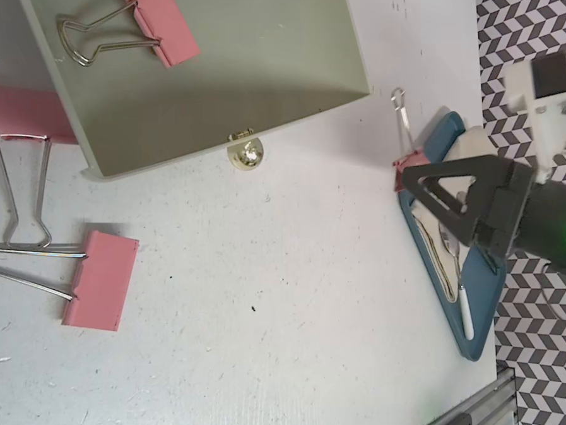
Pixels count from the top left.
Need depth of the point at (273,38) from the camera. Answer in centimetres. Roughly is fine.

32

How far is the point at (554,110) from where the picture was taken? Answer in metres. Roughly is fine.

0.29

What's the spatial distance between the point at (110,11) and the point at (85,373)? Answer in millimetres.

207

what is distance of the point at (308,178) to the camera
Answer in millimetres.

414

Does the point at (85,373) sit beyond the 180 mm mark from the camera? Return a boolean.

true

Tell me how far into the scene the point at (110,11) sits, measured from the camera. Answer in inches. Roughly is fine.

11

